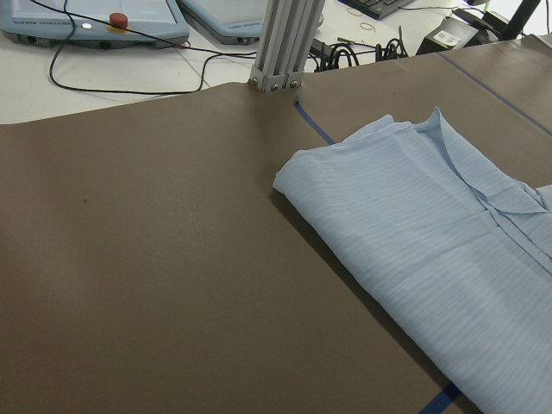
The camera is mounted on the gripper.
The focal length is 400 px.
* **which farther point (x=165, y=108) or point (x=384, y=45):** point (x=384, y=45)
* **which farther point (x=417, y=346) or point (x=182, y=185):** point (x=182, y=185)
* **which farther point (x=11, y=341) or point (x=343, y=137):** point (x=343, y=137)
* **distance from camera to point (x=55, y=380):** 9.6 inches
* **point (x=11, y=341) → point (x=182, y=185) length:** 7.1 inches
